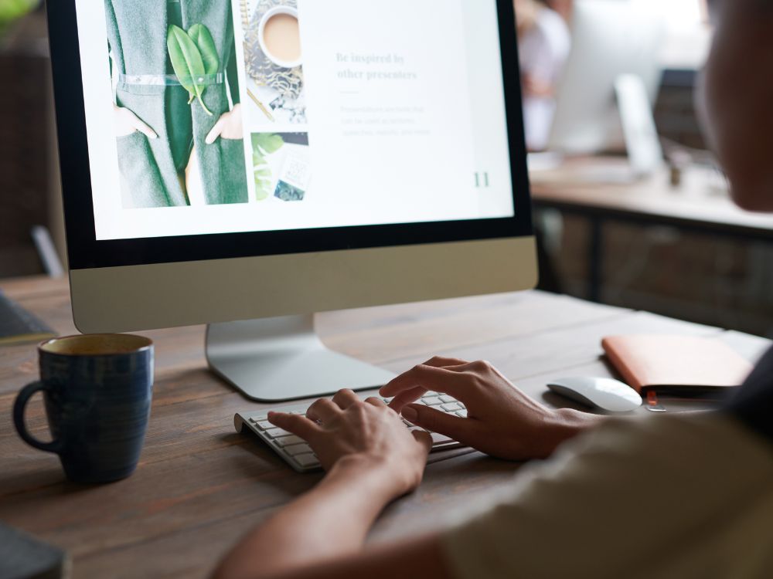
Question: Report the depth value at the monitor stand @ (284,360).
Answer: It's 1.4 m away.

Question: Camera distance of the salmon colored notebook @ (675,363)?
Answer: I'd estimate 1.4 m.

Question: depth of the blue ceramic mug @ (93,404)
Answer: It's about 1.1 m away.

Question: Camera-to-white wireless keyboard @ (305,452) range?
Answer: I'd say 1.1 m.

Question: For my depth test, please say which of the spot at (177,164) and the spot at (90,475) is the farther object.
Answer: That would be the spot at (177,164).

